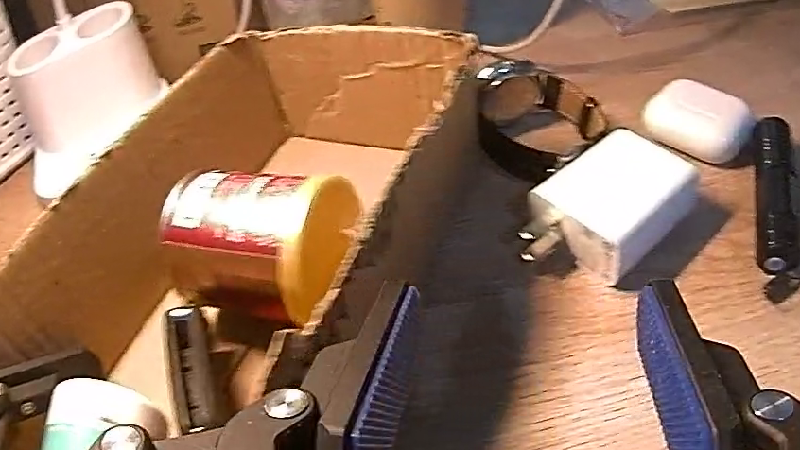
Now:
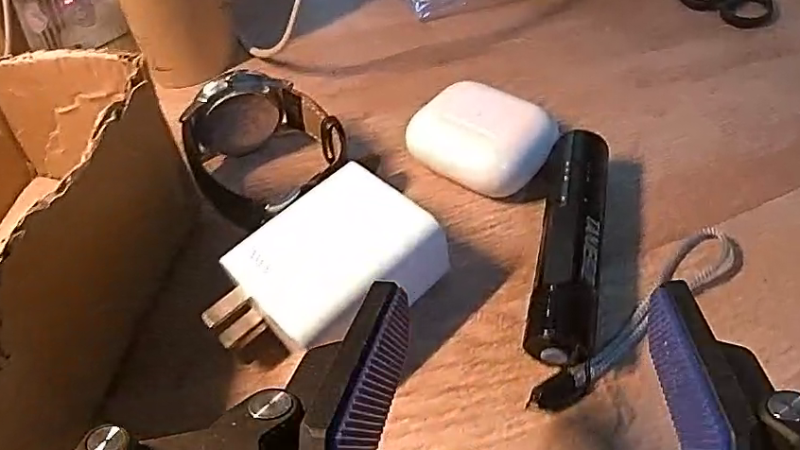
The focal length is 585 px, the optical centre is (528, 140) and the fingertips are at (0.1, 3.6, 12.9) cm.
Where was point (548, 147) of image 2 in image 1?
[750, 129]
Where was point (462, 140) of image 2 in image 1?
[692, 120]
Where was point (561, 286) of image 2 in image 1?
[780, 218]
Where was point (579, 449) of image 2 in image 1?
[794, 327]
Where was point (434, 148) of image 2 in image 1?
[670, 125]
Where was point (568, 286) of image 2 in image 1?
[784, 219]
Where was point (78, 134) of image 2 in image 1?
[371, 97]
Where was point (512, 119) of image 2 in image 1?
[726, 107]
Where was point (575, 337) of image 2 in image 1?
[793, 250]
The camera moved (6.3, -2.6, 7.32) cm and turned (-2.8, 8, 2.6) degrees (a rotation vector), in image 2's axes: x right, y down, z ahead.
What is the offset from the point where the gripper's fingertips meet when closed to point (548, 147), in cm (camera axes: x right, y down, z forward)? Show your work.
In image 1: (750, 129)
Lens distortion: too large to triangulate
Estimated depth ≈ 21.5 cm
Right of the camera = (x − centre x) × depth / focal length = (548 − 528) × 21.5 / 585 = 0.7 cm
Down from the camera = (y − centre y) × depth / focal length = (147 − 140) × 21.5 / 585 = 0.3 cm
Offset = (right, down, depth) − fingertips = (0.7, 0.3, 21.5) − (0.1, 3.6, 12.9) = (0.6, -3.3, 8.6) cm
If I closed now, would that point be between the fingertips? no
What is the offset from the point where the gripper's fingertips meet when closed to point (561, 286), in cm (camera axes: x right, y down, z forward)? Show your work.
In image 1: (780, 218)
Lens distortion: too large to triangulate
Estimated depth ≈ 16.5 cm
Right of the camera = (x − centre x) × depth / focal length = (561 − 528) × 16.5 / 585 = 0.9 cm
Down from the camera = (y − centre y) × depth / focal length = (286 − 140) × 16.5 / 585 = 4.1 cm
Offset = (right, down, depth) − fingertips = (0.9, 4.1, 16.5) − (0.1, 3.6, 12.9) = (0.8, 0.5, 3.6) cm
If I closed now, would that point be between the fingertips? no
